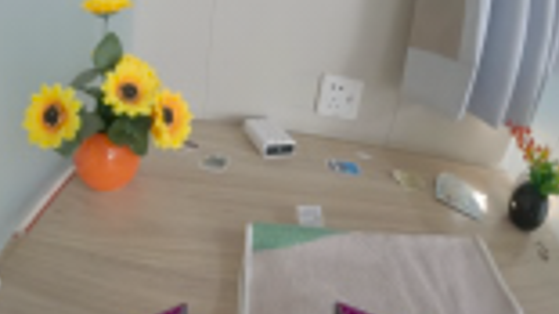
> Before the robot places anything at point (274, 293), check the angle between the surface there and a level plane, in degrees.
4 degrees.
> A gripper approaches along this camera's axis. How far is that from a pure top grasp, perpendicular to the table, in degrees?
62 degrees.
